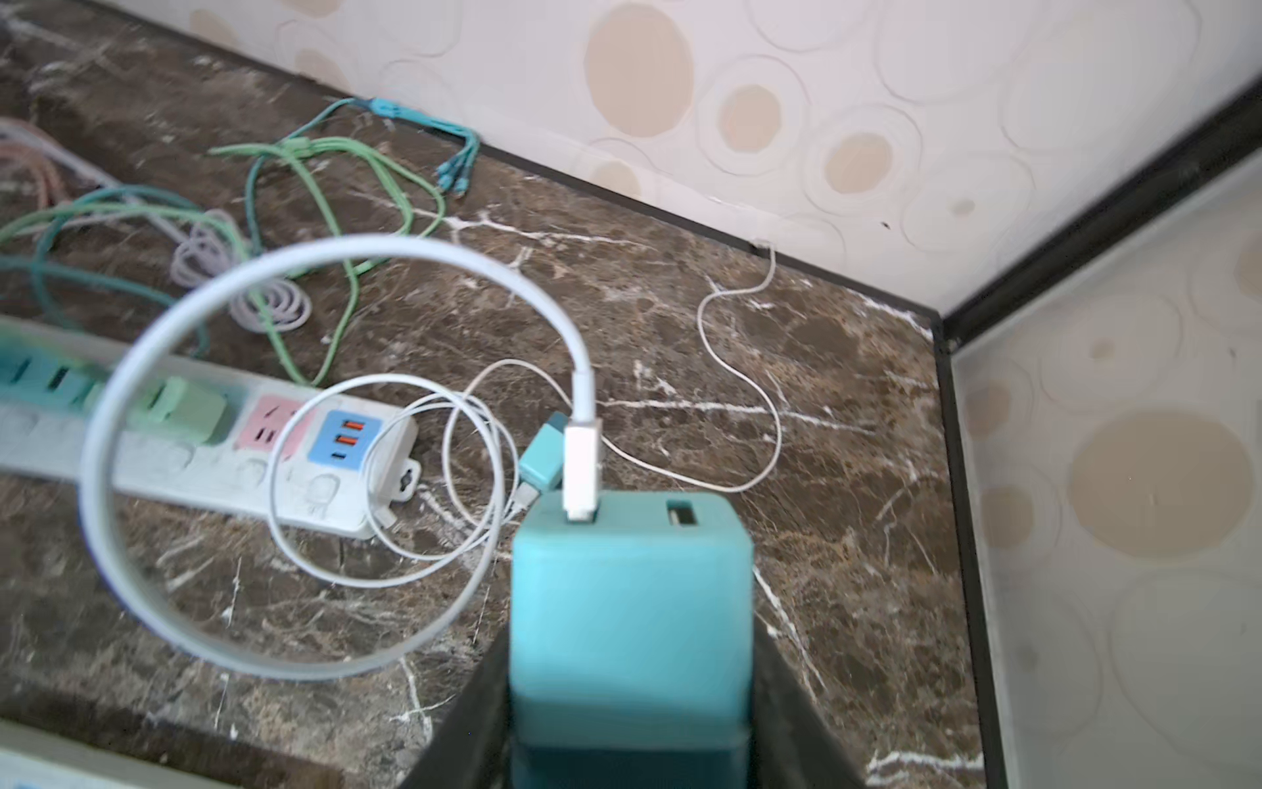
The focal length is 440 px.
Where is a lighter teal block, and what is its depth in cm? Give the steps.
Pixel: (633, 590)
Opposite edges: (510, 619), (752, 622)
Span in pixels = sqrt((752 - 510)^2 + (622 - 619)^2) = 242 px
True span ≈ 3.8 cm
Depth = focal length * true span / span in pixels = 440 * 3.8 / 242 = 6.9 cm
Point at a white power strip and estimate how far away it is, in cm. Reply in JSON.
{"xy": [194, 475], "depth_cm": 25.6}
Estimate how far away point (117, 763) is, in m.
0.22
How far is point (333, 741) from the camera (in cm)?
24.1
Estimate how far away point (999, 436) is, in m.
0.45
